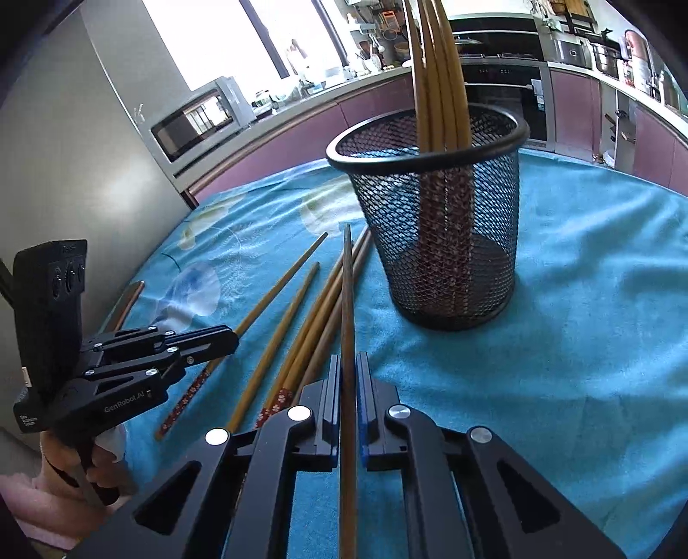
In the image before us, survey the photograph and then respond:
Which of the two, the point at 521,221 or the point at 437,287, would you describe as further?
the point at 521,221

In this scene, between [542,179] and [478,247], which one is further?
[542,179]

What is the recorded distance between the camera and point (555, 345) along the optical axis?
0.100 m

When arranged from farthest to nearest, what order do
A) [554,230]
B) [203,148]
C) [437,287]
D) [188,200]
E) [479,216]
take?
[203,148] → [188,200] → [554,230] → [437,287] → [479,216]

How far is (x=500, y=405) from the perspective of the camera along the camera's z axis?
0.316 ft

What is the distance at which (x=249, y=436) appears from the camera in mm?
72

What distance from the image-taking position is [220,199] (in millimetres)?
467

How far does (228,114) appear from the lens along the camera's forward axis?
27.79 inches

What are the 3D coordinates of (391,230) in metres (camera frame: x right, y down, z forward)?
(0.019, -0.027, 0.104)

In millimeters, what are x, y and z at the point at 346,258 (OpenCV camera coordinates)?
(1, -27, 181)

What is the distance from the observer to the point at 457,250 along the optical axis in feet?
0.314

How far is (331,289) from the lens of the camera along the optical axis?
0.592ft

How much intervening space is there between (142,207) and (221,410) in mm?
544

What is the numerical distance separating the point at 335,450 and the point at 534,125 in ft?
7.668

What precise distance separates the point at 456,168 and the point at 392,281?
77 mm

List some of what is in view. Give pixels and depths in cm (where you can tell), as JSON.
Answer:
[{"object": "black mesh holder", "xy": [443, 214]}, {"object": "darker chopstick", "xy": [347, 300], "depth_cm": 15.0}]

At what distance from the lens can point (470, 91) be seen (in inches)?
55.81

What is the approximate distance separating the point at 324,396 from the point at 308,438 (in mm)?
20
